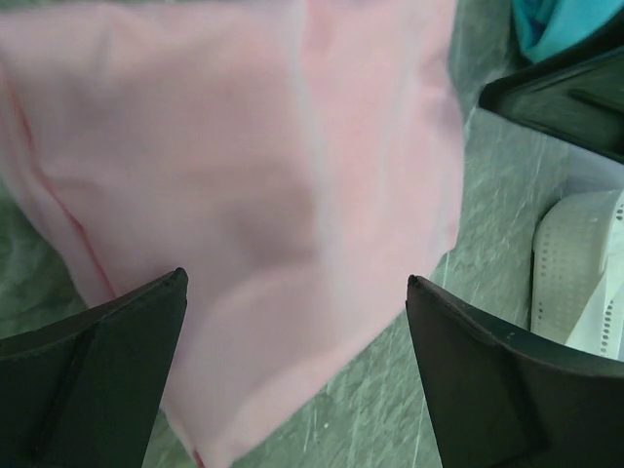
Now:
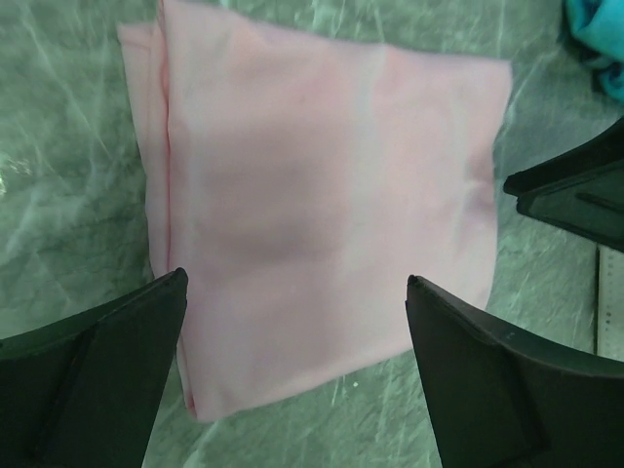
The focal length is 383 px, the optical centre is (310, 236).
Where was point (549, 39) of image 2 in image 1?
[499, 55]
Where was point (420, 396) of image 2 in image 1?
[386, 419]
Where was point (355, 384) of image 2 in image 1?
[325, 425]
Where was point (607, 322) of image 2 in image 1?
[539, 317]
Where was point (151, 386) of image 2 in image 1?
on the gripper
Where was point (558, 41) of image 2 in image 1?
[506, 56]
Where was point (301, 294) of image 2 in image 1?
[274, 354]
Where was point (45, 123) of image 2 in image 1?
out of view
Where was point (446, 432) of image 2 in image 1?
on the gripper
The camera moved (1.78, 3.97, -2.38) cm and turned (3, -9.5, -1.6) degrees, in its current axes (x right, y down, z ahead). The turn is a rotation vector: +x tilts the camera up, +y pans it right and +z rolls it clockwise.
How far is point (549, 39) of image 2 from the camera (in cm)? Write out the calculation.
In image 1: (499, 55)
Lens distortion: small
Without the rotation = (499, 55) rotated by (-3, 9.5, 1.6) degrees = (585, 68)
Disparity in x = 585 − 549 = 36 px
Pixels from centre = 585 − 310 = 275 px
Depth = (focal length × move right − pixels from centre × move ahead) / disparity = (383 × 1.78 − 275 × (-2.38)) / 36 = (681.74 − (-654.5)) / 36 = 1336.24 / 36 = 37.1 cm
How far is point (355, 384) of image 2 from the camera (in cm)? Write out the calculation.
In image 1: (325, 425)
Lens distortion: small
Without the rotation = (325, 425) rotated by (-3, 9.5, 1.6) degrees = (385, 456)
Disparity in y = 456 − 384 = 72 px
Pixels from centre = 456 − 236 = 220 px
Depth = (focal length × move down − pixels from centre × move ahead) / disparity = (383 × 3.97 − 220 × (-2.38)) / 72 = (1520.51 − (-523.6)) / 72 = 2044.11 / 72 = 28.4 cm
